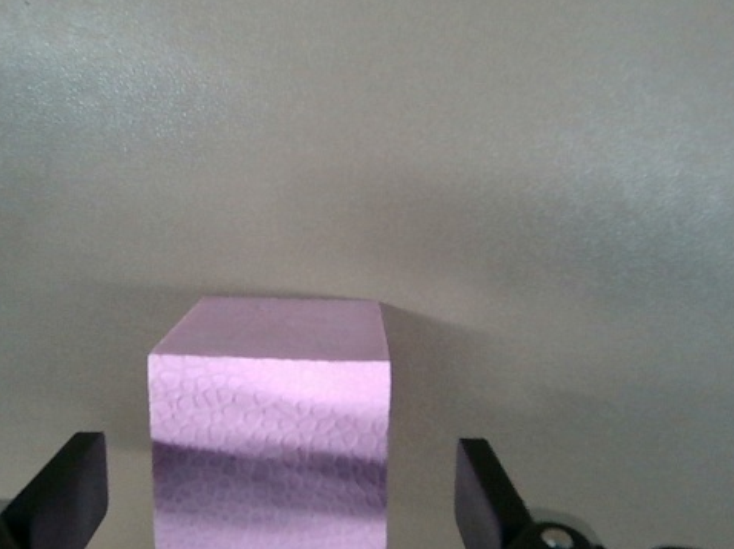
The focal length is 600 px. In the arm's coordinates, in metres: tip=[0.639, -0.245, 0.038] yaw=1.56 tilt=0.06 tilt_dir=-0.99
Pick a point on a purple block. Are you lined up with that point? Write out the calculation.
Purple block: pixel (269, 385)
Going straight down, the gripper lands at: (282, 467)
Error right in the image ≈ 0.001 m
Error up in the image ≈ 0.030 m
Image right, in the arm's axes = (cos(yaw), sin(yaw)) = (cos(1.56), sin(1.56)) = (0.011, 1.000)
Image up, in the arm's axes = (-sin(yaw), cos(yaw)) = (-1.000, 0.011)
Move = error right × image right + error up × image up = 0.001 × (0.011, 1.000) + 0.030 × (-1.000, 0.011) = (-0.030, 0.001) m
Target = tip + move = (0.639, -0.245) + (-0.030, 0.001) = (0.609, -0.244) m
Distance to move = √((-0.030)² + 0.001²) = 0.030 m
Lined up (within 0.02 m)? 0.030 ≥ 0.02, so no
